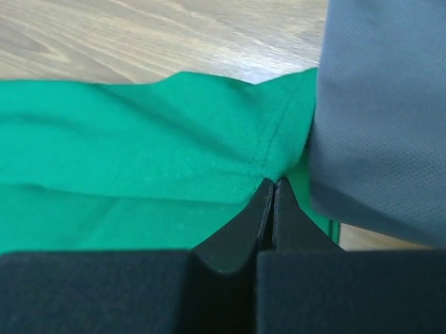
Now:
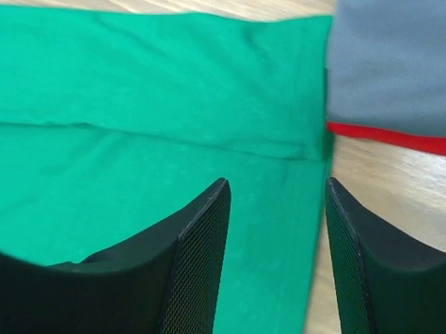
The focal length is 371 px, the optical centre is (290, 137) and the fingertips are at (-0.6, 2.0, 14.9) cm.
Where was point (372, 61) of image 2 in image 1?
[356, 149]
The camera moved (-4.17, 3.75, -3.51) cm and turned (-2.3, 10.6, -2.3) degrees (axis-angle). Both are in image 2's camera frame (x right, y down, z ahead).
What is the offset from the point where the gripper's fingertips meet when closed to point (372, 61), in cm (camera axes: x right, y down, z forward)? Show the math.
Same point in image 1: (356, 149)
Lens distortion: small
Corrected for the turn = (356, 149) rotated by (2.3, -10.6, 2.3) degrees = (286, 135)
Shift in x = 286 - 372 = -86 px
Pixels from centre = 286 - 290 = -4 px
Depth = (focal length * move right - pixels from centre * move ahead) / shift = (371 * (-4.17) - (-4) * (-3.51)) / (-86) = (-1547.07 - 14.04) / (-86) = -1561.11 / (-86) = 18.2 cm
Right of the camera = (x - centre x) * depth / focal length = (372 - 290) * 18.2 / 371 = 4.0 cm
Down from the camera = (y - centre y) * depth / focal length = (61 - 137) * 18.2 / 371 = -3.7 cm
From the fingertips = (right, down, depth) - fingertips = (4.0, -3.7, 18.2) - (-0.6, 2.0, 14.9) = (4.6, -5.7, 3.3) cm
Between the fingers? no
